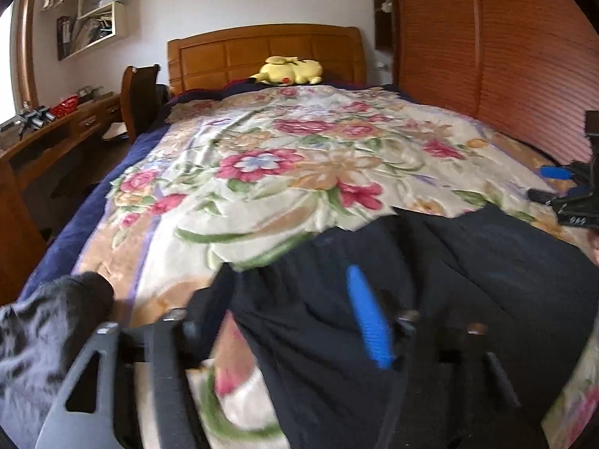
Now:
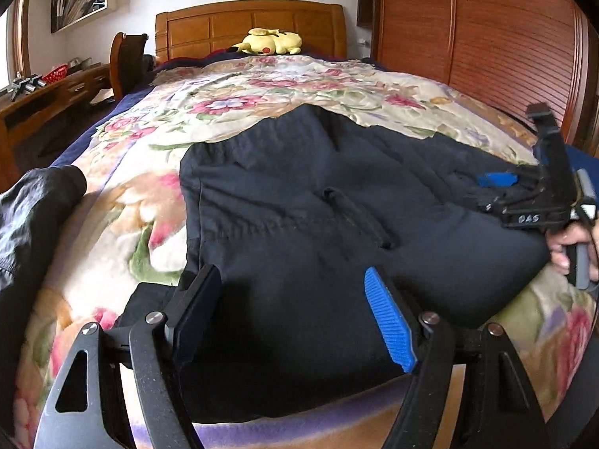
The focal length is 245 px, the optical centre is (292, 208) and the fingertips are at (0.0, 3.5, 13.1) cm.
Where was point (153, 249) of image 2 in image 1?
[225, 402]
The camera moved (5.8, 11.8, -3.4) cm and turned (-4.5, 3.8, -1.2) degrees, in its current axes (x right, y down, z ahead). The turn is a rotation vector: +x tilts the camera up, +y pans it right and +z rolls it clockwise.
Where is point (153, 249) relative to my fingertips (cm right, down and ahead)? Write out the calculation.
In image 1: (225, 402)
Lens distortion: too large to triangulate
Depth by eye ≈ 19.9 cm
Right of the camera ≈ -12.9 cm
Down from the camera ≈ 3.8 cm
Offset = (right, down, depth) - fingertips = (-12.9, 3.8, 19.9) - (0.0, 3.5, 13.1) = (-12.9, 0.3, 6.8) cm
Would closing now pinch that exact spot? no
